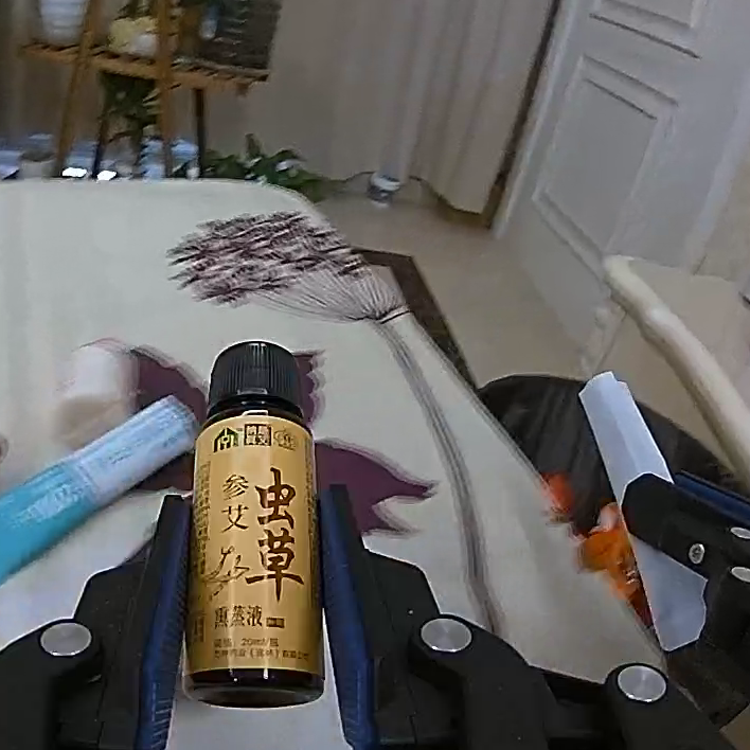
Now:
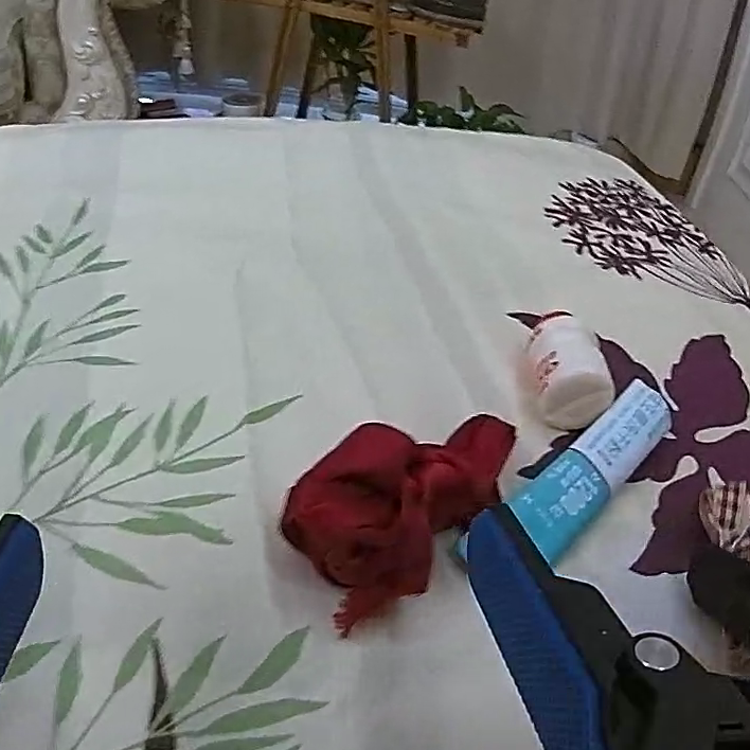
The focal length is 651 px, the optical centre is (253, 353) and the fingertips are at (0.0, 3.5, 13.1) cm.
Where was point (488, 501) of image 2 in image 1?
out of view
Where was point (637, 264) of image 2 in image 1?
[249, 291]
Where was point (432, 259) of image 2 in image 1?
[28, 301]
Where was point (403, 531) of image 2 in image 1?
out of view
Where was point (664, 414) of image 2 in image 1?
[185, 428]
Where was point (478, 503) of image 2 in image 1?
out of view
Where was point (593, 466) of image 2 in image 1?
[85, 475]
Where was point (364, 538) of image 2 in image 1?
out of view
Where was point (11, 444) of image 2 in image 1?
out of view
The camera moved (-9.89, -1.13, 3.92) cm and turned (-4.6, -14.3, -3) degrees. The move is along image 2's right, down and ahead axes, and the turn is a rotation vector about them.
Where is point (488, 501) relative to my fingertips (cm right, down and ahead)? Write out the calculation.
Same point in image 1: out of view, so can't triangulate
Depth by eye ≈ 15.2 cm
Right of the camera ≈ 5.9 cm
Down from the camera ≈ 3.7 cm
Offset = (right, down, depth) − fingertips = (5.9, 3.7, 15.2) − (0.0, 3.5, 13.1) = (5.9, 0.2, 2.1) cm
Between the fingers? no
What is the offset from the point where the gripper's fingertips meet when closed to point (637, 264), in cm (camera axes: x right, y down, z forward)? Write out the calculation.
Same point in image 1: (249, 291)
Lens distortion: too large to triangulate
Depth by eye ≈ 25.6 cm
Right of the camera ≈ 17.4 cm
Down from the camera ≈ -4.0 cm
Offset = (right, down, depth) − fingertips = (17.4, -4.0, 25.6) − (0.0, 3.5, 13.1) = (17.4, -7.5, 12.5) cm
Between the fingers? no
